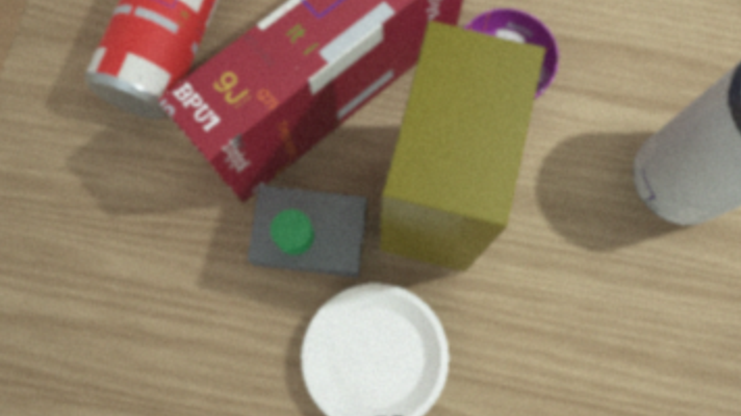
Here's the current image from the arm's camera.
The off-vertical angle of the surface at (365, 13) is 90°.
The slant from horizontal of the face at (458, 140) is 0°.
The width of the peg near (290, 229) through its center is 2.4 centimeters.
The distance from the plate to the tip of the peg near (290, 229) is 1.8 centimeters.
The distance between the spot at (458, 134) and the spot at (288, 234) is 12.8 centimeters.
